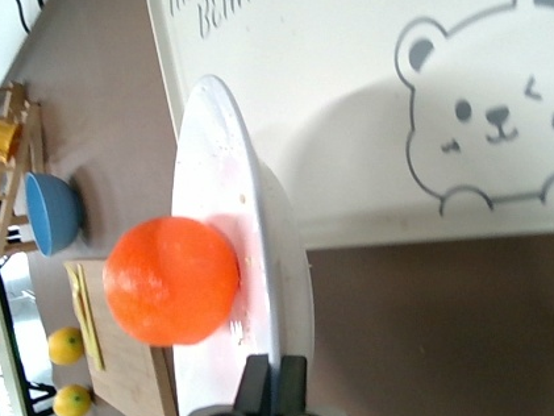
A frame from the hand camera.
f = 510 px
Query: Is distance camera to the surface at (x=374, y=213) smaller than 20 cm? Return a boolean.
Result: false
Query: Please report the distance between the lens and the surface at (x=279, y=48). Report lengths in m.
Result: 0.343 m
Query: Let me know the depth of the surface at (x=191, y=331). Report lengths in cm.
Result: 23.5 cm
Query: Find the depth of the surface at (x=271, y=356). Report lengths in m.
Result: 0.152 m
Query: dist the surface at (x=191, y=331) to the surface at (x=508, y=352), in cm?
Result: 15.5 cm
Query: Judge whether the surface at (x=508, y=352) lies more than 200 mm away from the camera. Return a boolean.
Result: true
